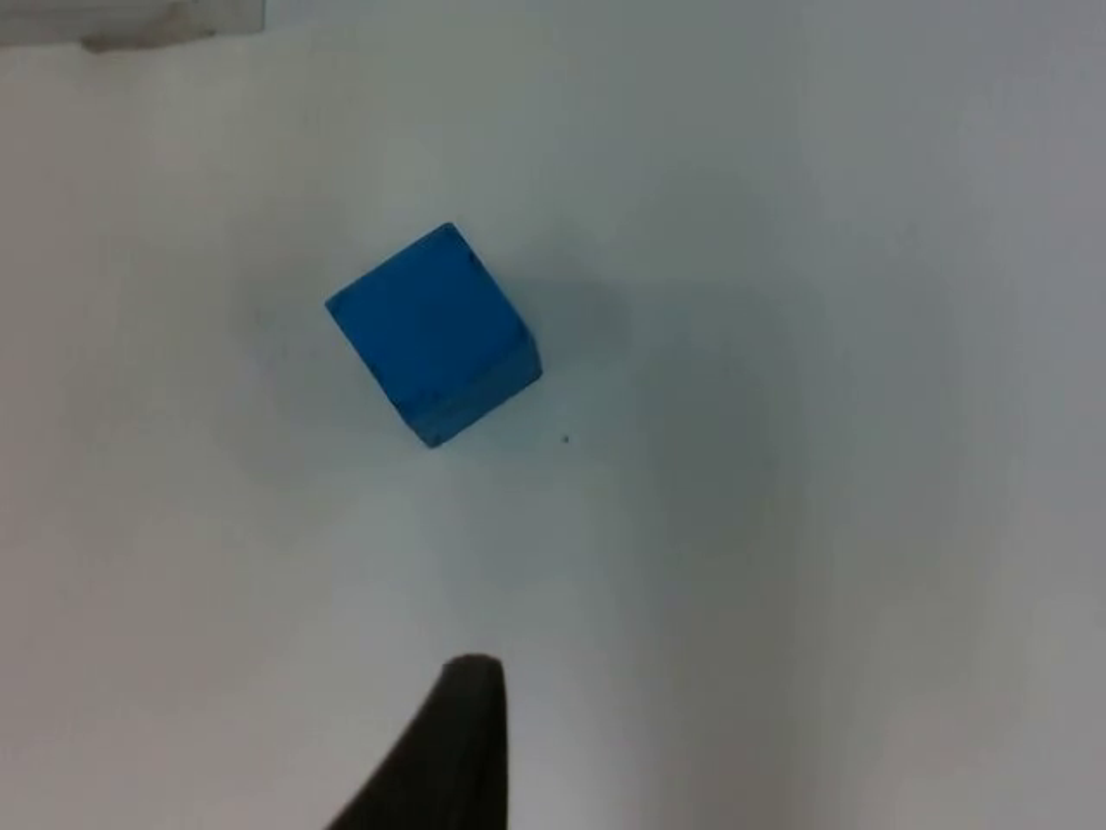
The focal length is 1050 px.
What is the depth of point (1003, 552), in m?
0.355
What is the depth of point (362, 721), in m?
0.358
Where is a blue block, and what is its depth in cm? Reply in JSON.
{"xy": [427, 319], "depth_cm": 33.3}
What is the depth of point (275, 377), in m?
0.385
